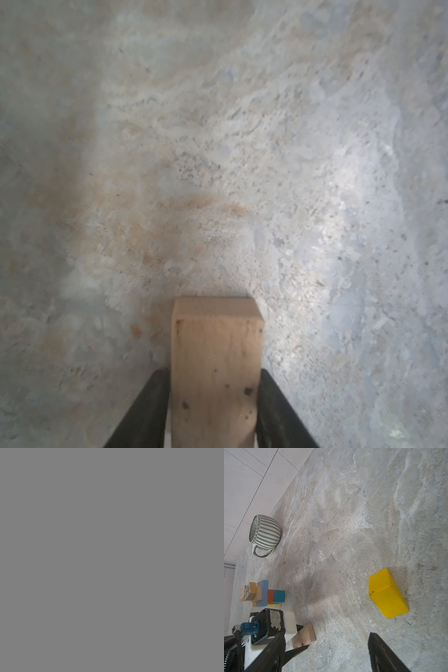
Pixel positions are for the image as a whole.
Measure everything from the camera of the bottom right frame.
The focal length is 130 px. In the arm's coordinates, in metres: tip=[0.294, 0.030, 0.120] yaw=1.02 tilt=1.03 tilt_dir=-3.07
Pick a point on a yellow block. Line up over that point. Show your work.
Yellow block: at (387, 593)
Spot straight below the gripper: (379, 627)
Error right in the image ~ 0.025 m
Error up in the image ~ 0.038 m
Image right, in the arm's axes = (cos(yaw), sin(yaw)) = (cos(1.02), sin(1.02)) = (0.523, 0.852)
Image up, in the arm's axes = (-sin(yaw), cos(yaw)) = (-0.852, 0.523)
Move = error right * image right + error up * image up = 0.025 * (0.523, 0.852) + 0.038 * (-0.852, 0.523) = (-0.019, 0.041) m
Target = tip + move = (0.294, 0.030) + (-0.019, 0.041) = (0.275, 0.071) m
Distance to move = sqrt((-0.019)**2 + 0.041**2) = 0.045 m
Lined up to begin with (within 0.02 m)? 0.045 >= 0.02, so no
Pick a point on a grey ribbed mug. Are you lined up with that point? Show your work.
Grey ribbed mug: at (265, 535)
Spot straight below the gripper: (379, 627)
Error right in the image ~ -0.286 m
Error up in the image ~ 0.223 m
Image right, in the arm's axes = (cos(yaw), sin(yaw)) = (cos(1.02), sin(1.02)) = (0.523, 0.852)
Image up, in the arm's axes = (-sin(yaw), cos(yaw)) = (-0.852, 0.523)
Move = error right * image right + error up * image up = -0.286 * (0.523, 0.852) + 0.223 * (-0.852, 0.523) = (-0.340, -0.127) m
Target = tip + move = (0.294, 0.030) + (-0.340, -0.127) = (-0.046, -0.097) m
Distance to move = sqrt((-0.340)**2 + (-0.127)**2) = 0.363 m
Lined up (within 0.02 m)? 0.363 >= 0.02, so no
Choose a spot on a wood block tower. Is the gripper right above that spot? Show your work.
Wood block tower: at (263, 593)
Spot straight below the gripper: (379, 627)
Error right in the image ~ -0.251 m
Error up in the image ~ 0.059 m
Image right, in the arm's axes = (cos(yaw), sin(yaw)) = (cos(1.02), sin(1.02)) = (0.523, 0.852)
Image up, in the arm's axes = (-sin(yaw), cos(yaw)) = (-0.852, 0.523)
Move = error right * image right + error up * image up = -0.251 * (0.523, 0.852) + 0.059 * (-0.852, 0.523) = (-0.182, -0.183) m
Target = tip + move = (0.294, 0.030) + (-0.182, -0.183) = (0.112, -0.153) m
Distance to move = sqrt((-0.182)**2 + (-0.183)**2) = 0.258 m
Lined up (within 0.02 m)? 0.258 >= 0.02, so no
